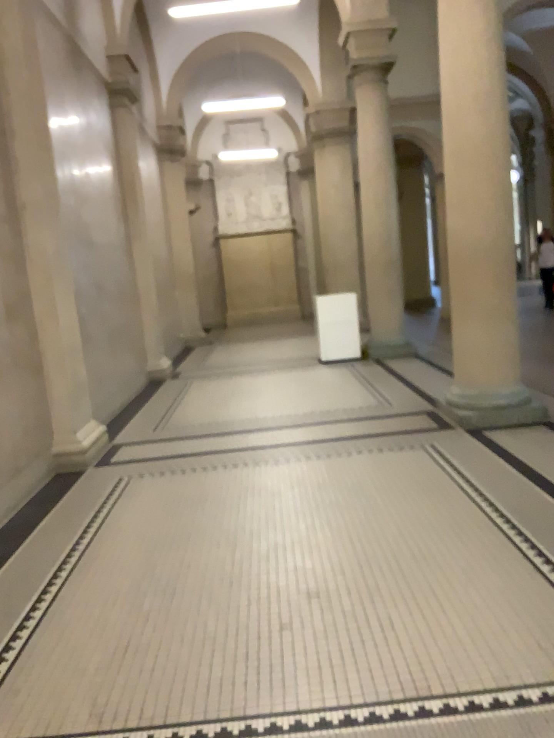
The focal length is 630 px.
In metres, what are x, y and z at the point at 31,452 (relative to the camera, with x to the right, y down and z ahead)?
(-1.81, 0.63, 4.61)

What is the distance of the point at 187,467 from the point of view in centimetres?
480

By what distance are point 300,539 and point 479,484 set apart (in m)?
1.26

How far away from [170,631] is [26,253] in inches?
131

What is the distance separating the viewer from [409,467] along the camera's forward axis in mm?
4320

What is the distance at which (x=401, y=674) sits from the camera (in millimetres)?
2172

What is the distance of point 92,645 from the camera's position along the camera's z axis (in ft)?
8.31

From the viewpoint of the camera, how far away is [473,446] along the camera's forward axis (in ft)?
15.2

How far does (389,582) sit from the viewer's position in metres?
2.80

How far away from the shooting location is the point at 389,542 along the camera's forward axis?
3.20 metres

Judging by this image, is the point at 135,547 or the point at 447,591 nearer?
the point at 447,591

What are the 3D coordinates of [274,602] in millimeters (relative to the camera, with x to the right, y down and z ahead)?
(-17, 1031, 2732)

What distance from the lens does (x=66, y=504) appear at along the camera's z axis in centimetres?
421

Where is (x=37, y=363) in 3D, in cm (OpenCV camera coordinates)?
(-186, -3, 483)

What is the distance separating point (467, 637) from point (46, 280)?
4053 mm

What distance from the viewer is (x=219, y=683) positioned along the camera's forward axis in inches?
87.6

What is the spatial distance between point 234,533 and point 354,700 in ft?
5.00

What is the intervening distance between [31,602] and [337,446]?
2636 mm

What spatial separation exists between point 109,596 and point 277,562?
81cm
